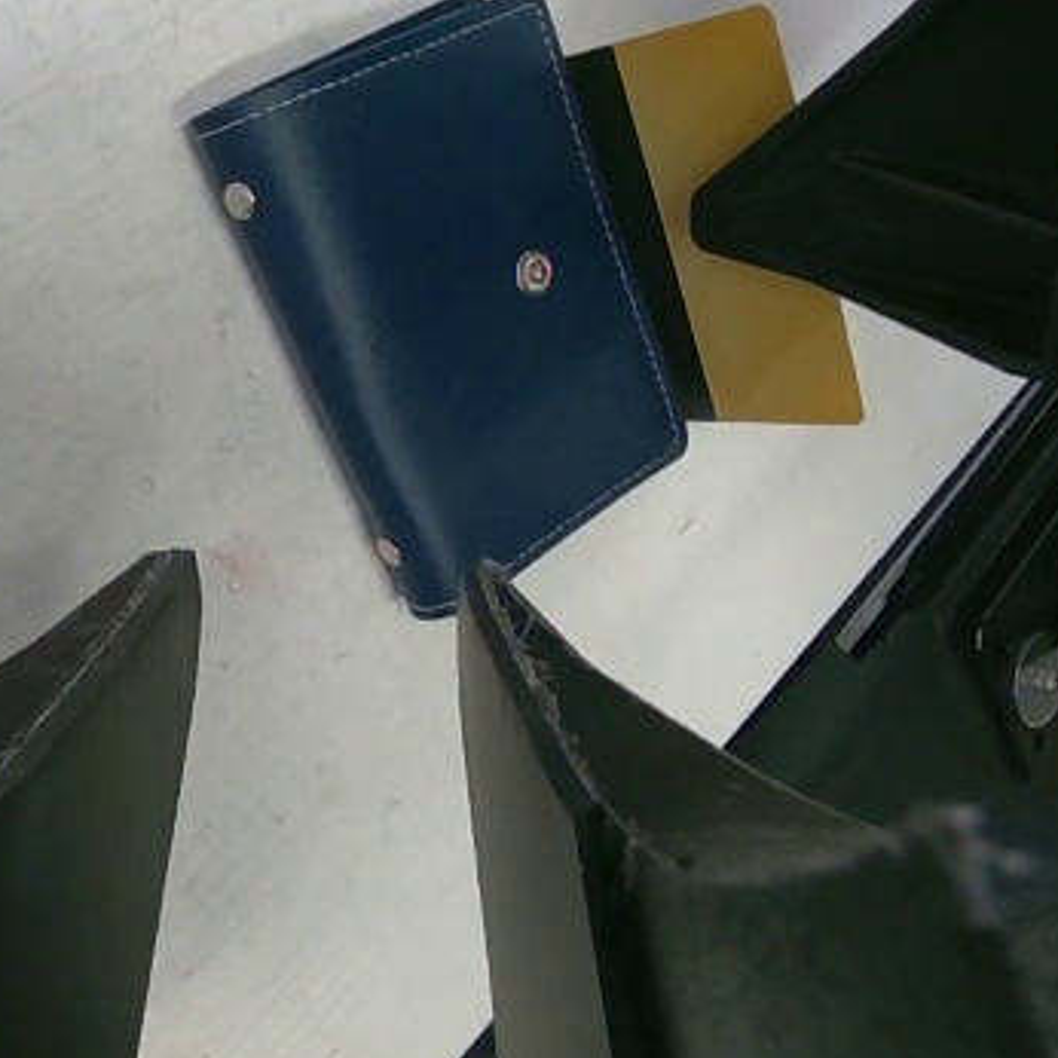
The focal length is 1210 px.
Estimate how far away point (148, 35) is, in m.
0.210
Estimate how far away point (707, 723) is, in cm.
29.8
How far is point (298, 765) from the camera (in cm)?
23.5
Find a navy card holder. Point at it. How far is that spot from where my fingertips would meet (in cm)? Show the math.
Where the fingertips would meet: at (323, 590), depth ~ 14.9 cm
Navy card holder: at (408, 184), depth ~ 22.1 cm
Forward = object depth - fingertip depth = 22.1 - 14.9 = 7.2 cm
Right of the fingertips ~ 1.3 cm
Down from the fingertips ~ -6.6 cm
Distance = sqrt(forward**2 + right**2 + down**2) = sqrt(7.2**2 + 1.3**2 + (-6.6)**2) = 9.9 cm
